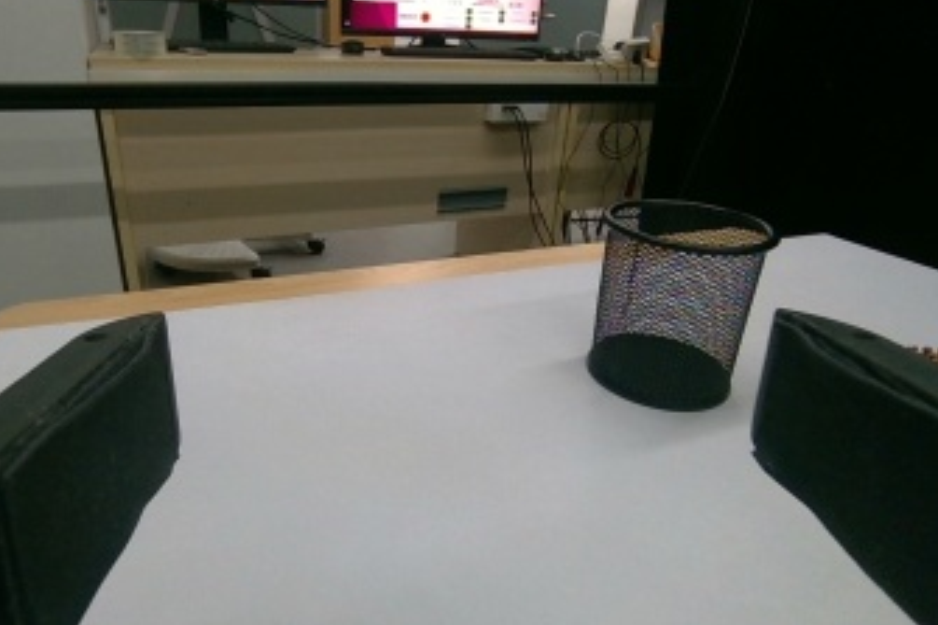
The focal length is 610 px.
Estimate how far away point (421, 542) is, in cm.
24.5
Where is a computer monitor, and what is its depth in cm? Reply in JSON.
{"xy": [432, 1], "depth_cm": 172.9}
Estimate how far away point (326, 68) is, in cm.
137.8
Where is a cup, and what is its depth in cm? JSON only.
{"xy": [687, 248], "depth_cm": 30.0}
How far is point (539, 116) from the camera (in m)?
1.622
